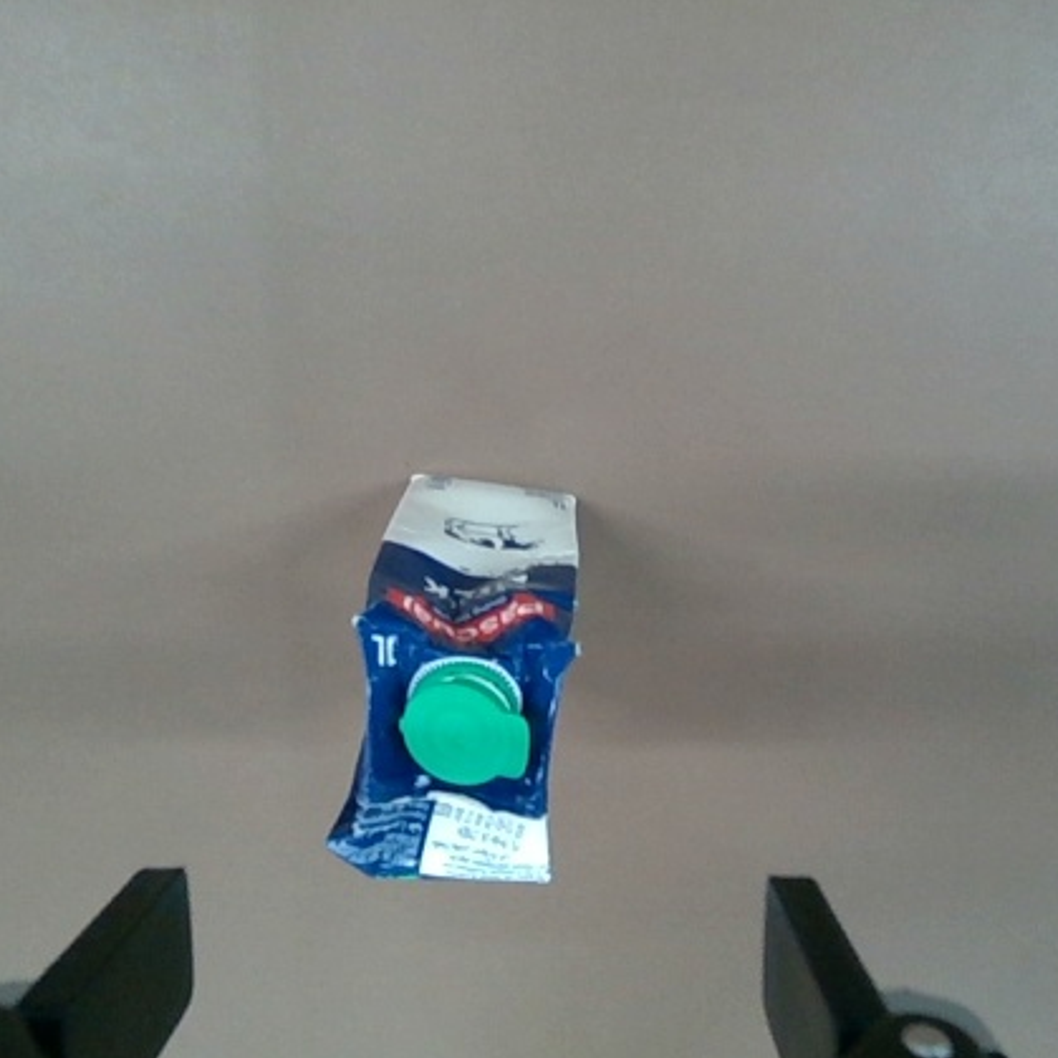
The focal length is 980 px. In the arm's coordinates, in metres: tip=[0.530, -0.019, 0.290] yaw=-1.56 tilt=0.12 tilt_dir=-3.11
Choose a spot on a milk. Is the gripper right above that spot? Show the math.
Milk: pixel (458, 695)
Spot straight below the gripper: (506, 671)
Gap right in the image: about -0.013 m
Gap up in the image: about -0.004 m
Image right, in the arm's axes = (cos(yaw), sin(yaw)) = (cos(-1.56), sin(-1.56)) = (0.011, -1.000)
Image up, in the arm's axes = (-sin(yaw), cos(yaw)) = (1.000, 0.011)
Move = gap right * image right + gap up * image up = -0.013 * (0.011, -1.000) + (-0.004) * (1.000, 0.011) = (-0.004, 0.013) m
Goal = tip + move = (0.530, -0.019) + (-0.004, 0.013) = (0.526, -0.006) m
Length of the move = sqrt((-0.004)^2 + 0.013^2) = 0.014 m
Lined up (within 0.02 m)? 0.014 < 0.02, so yes
